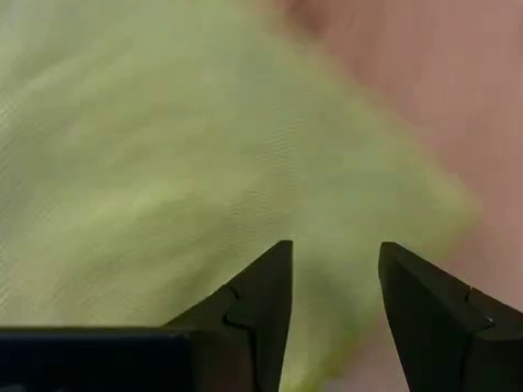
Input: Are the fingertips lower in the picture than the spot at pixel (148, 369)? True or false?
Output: False.
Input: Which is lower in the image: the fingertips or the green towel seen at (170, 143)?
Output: The fingertips are lower in the image.
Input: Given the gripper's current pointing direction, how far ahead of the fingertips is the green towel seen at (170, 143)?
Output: 0.6 inches from the fingertips.
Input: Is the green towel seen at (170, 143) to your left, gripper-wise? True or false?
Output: true
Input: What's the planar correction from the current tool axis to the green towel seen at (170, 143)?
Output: The gripper should go 2.2 inches left and 1.3 inches up.
